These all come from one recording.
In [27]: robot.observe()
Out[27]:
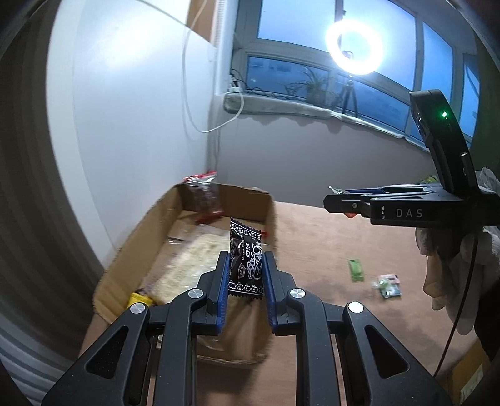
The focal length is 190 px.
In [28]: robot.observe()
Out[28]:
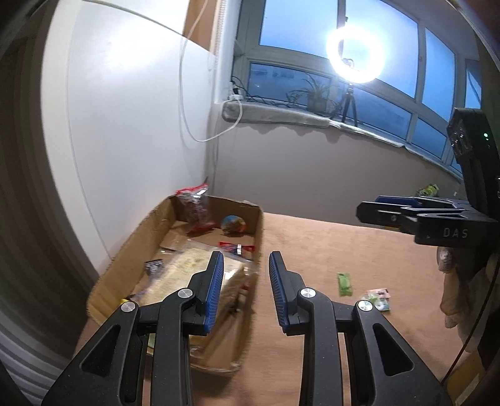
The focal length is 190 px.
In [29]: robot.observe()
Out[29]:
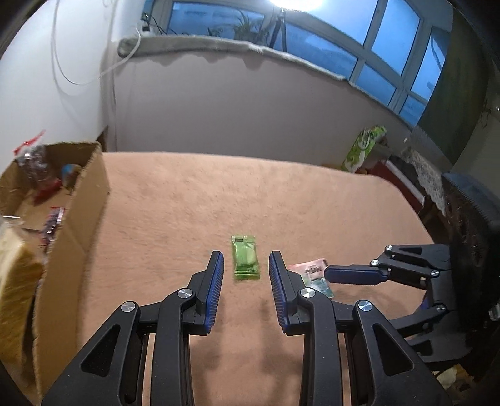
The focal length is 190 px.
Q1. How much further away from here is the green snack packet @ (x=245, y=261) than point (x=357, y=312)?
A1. 11.4 centimetres

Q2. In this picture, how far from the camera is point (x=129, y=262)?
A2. 14.5 centimetres

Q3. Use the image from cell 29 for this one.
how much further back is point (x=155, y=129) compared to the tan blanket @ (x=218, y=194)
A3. 37.2 centimetres

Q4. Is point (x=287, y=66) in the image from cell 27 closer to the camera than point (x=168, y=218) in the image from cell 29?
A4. no

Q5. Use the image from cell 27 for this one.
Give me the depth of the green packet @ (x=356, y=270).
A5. 26.5 centimetres

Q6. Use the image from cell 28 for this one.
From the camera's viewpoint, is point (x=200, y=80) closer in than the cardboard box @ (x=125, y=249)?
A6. no

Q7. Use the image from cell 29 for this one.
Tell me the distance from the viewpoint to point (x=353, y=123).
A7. 74.2 centimetres

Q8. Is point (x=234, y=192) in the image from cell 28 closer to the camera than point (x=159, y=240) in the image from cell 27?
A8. no

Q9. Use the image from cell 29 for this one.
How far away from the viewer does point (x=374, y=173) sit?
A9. 74.2 centimetres

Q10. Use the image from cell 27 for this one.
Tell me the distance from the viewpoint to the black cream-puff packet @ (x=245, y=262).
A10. 11.6 centimetres

